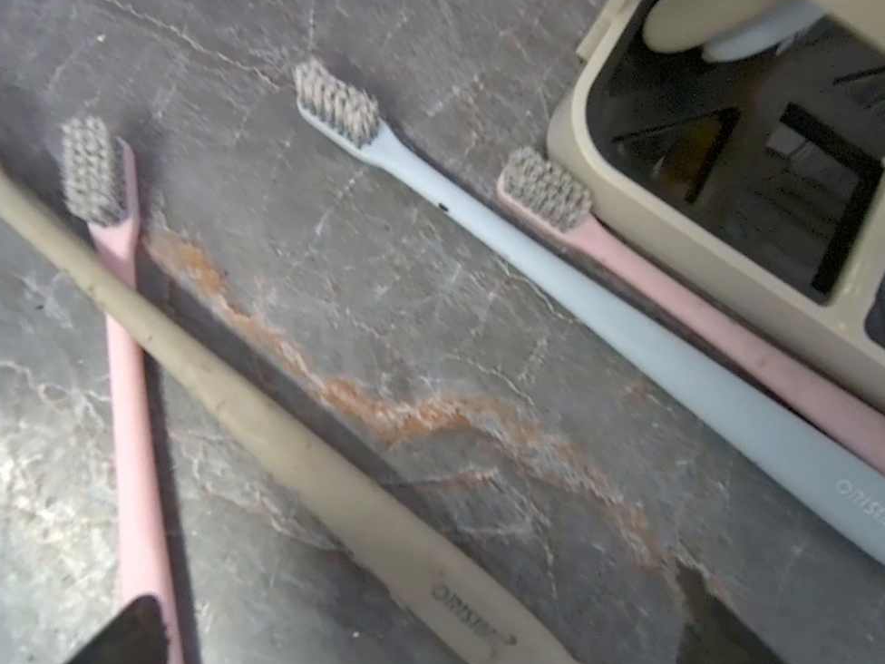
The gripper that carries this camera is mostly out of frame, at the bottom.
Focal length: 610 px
### Tell me the along-axis distance from the gripper's tips to the beige toothbrush at (x=221, y=392).
0.047 meters.

### Tell me the along-axis distance from the gripper's tips to the blue toothbrush at (x=673, y=365).
0.053 meters.

### Tell me the along-axis distance from the gripper's tips to the pink toothbrush at (x=138, y=421).
0.044 meters.

